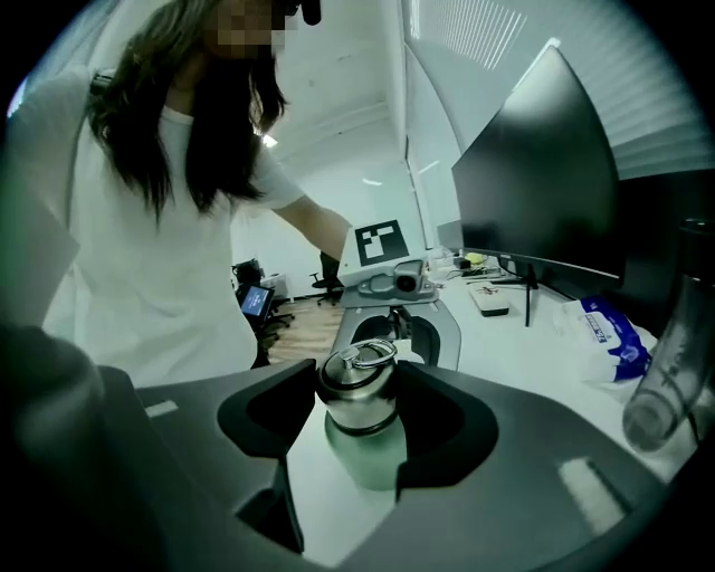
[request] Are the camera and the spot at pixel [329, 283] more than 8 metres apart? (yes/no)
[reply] no
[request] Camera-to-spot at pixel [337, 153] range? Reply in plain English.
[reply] The depth is 2.74 metres.
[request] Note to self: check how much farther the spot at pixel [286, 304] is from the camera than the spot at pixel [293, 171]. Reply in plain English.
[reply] Looks like 0.81 metres.
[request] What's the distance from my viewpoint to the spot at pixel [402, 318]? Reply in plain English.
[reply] 0.17 metres from the camera.
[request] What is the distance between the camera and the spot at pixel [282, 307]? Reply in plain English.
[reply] The depth is 3.69 metres.
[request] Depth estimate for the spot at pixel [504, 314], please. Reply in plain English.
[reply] Approximately 0.30 metres.
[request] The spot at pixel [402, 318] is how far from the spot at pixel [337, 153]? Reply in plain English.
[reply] I get 3.54 metres.
